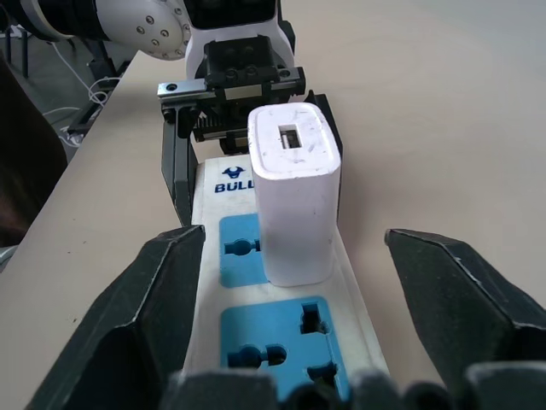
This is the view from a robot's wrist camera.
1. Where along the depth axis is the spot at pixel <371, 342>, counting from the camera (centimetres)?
The distance between the lens and the spot at pixel <371, 342> is 9.3 cm.
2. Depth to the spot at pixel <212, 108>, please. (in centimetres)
The camera is separated from the spot at pixel <212, 108> by 17.4 cm.
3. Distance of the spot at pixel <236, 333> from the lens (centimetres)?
From the lens, the spot at pixel <236, 333> is about 9.7 cm away.
